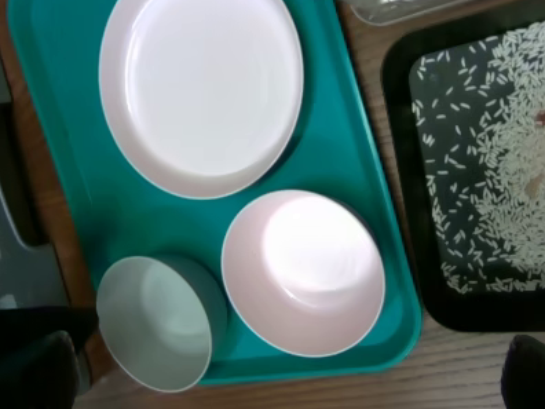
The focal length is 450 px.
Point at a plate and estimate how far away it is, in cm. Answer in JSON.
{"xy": [201, 64], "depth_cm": 35.5}
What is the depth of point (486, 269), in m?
0.30
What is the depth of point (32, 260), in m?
0.45
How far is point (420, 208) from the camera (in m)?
0.31
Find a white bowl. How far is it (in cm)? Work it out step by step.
Pixel: (302, 266)
Endpoints: (241, 211), (365, 334)
Apparent size = sqrt((365 - 241)**2 + (334 - 211)**2) = 175 px
True size ~ 12.7 cm
Depth = focal length * true size / apparent size = 450 * 12.7 / 175 = 32.7 cm
